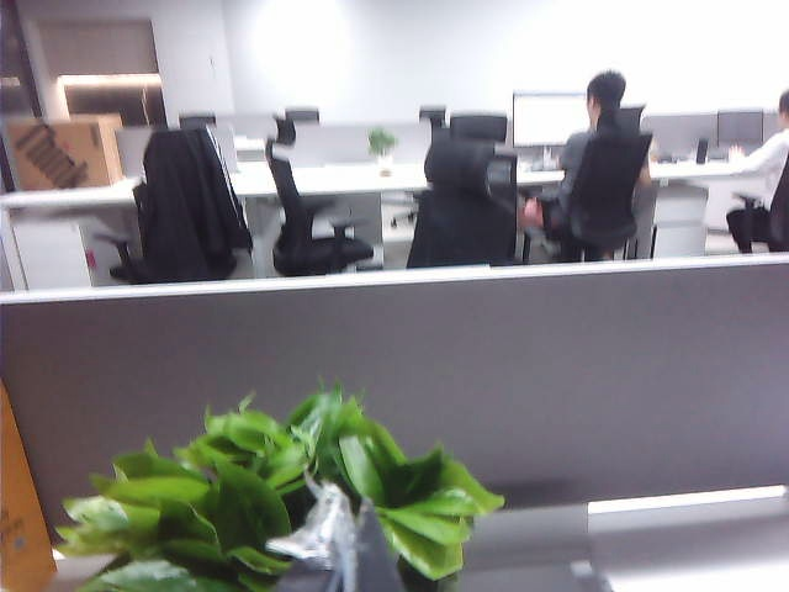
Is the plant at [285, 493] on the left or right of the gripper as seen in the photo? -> Left
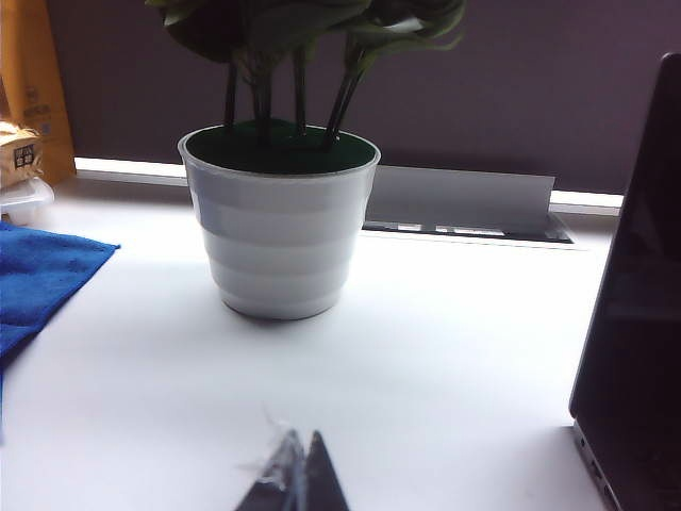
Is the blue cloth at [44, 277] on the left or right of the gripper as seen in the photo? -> Left
